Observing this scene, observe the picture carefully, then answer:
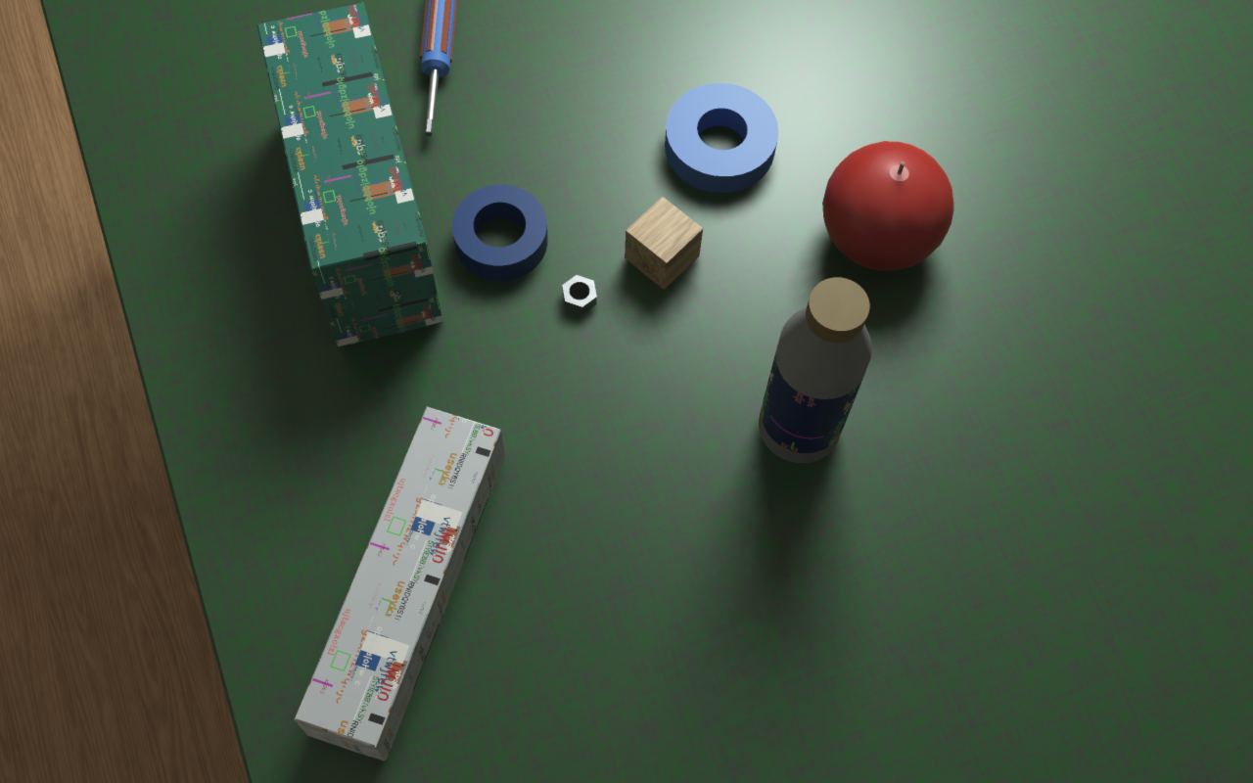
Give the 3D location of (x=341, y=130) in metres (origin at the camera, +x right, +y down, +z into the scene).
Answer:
(-0.161, -0.147, 0.815)

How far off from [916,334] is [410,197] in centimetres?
31.3

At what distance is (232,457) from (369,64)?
240 millimetres

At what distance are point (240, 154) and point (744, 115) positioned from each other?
0.321m

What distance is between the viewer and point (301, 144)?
0.810m

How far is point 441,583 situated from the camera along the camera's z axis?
2.508 feet

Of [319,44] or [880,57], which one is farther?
[880,57]

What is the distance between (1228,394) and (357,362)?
0.519 meters

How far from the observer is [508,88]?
0.944 meters

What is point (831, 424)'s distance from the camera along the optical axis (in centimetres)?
79.0

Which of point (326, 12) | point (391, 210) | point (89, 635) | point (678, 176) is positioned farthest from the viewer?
point (89, 635)

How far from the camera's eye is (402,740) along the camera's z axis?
764mm

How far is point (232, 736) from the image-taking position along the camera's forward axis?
1389mm

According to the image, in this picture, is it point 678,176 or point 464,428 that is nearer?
point 464,428

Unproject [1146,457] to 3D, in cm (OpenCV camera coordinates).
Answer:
(30.4, 3.9, 84.3)

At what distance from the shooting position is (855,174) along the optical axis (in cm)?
84.4

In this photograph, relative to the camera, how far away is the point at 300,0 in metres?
0.970
